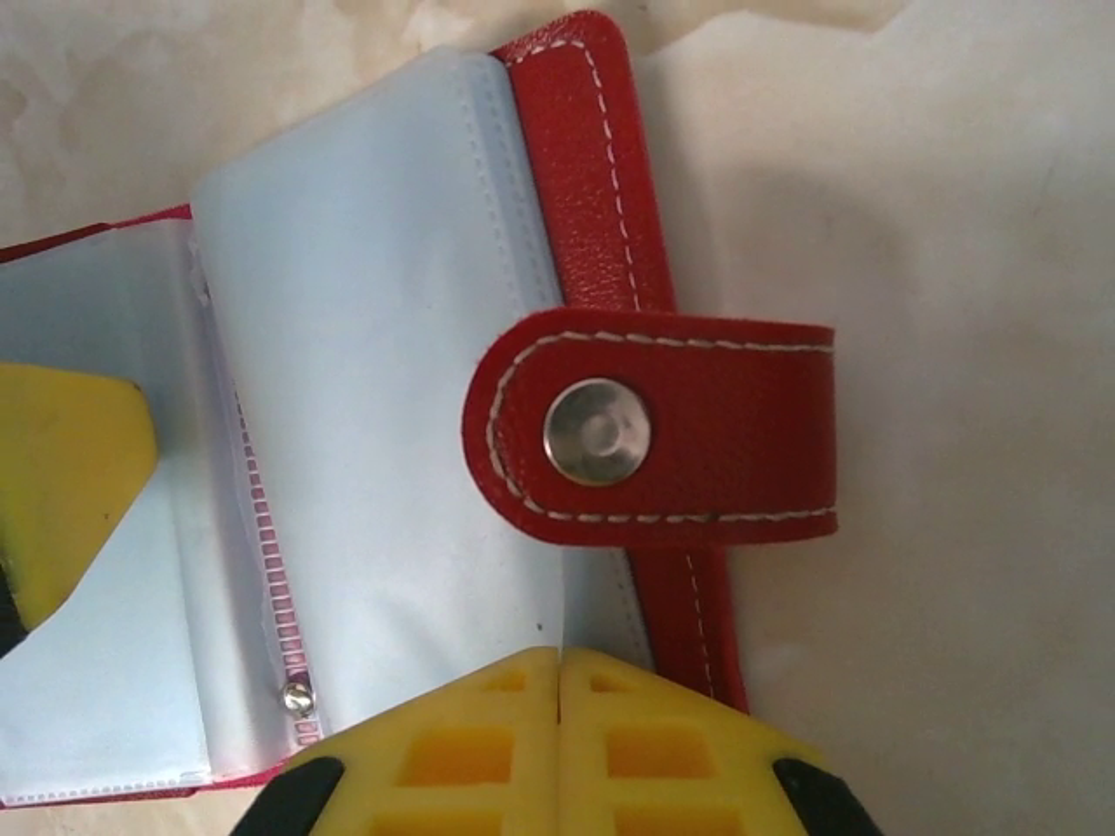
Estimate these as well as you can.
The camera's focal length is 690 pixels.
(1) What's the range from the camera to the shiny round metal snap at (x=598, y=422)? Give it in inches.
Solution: It's roughly 2.6 in from the lens.
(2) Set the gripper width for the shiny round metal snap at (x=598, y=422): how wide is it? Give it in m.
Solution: It measures about 0.010 m.
